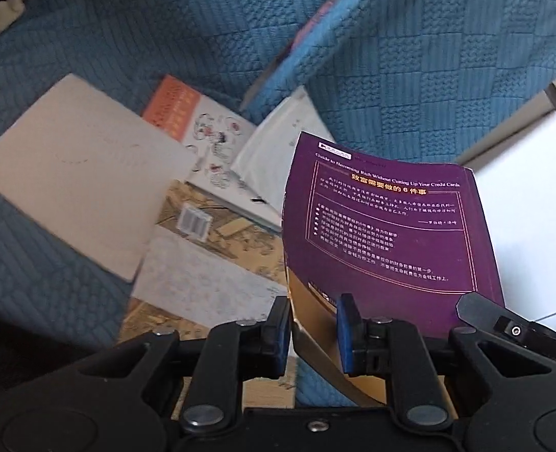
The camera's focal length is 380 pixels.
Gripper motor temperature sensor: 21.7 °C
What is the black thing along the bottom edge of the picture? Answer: A robot gripper
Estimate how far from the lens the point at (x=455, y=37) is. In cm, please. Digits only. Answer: 42.6
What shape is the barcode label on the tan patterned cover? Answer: Roughly rectangular
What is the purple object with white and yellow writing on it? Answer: It is a book with a purple cover.
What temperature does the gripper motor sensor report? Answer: The gripper motor sensor reports 21.7 °C.
